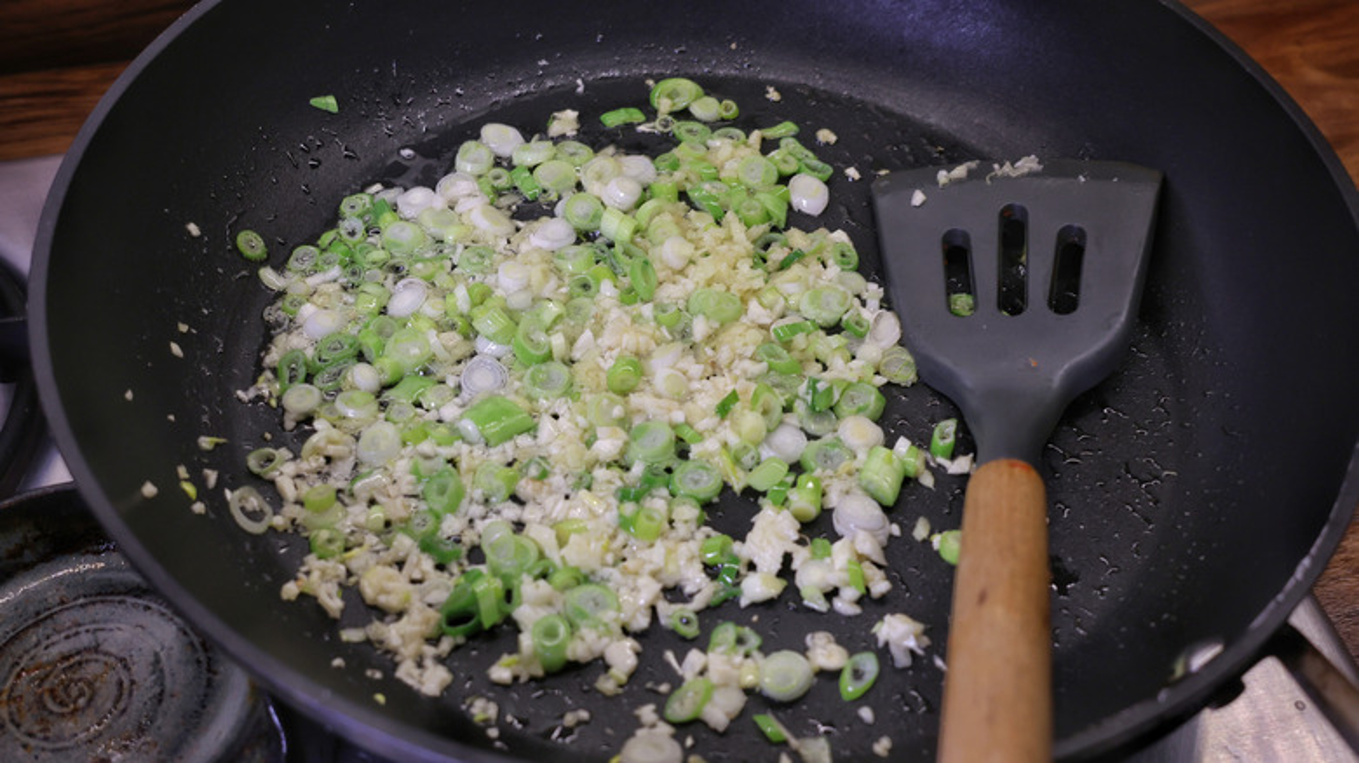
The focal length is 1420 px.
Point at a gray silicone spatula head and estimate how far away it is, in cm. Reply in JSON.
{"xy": [1016, 286], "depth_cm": 41.0}
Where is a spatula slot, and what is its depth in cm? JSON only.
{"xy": [1013, 260], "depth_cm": 41.7}
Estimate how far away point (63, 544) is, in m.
0.360
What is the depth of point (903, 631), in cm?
34.8
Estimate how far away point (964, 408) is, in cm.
38.0
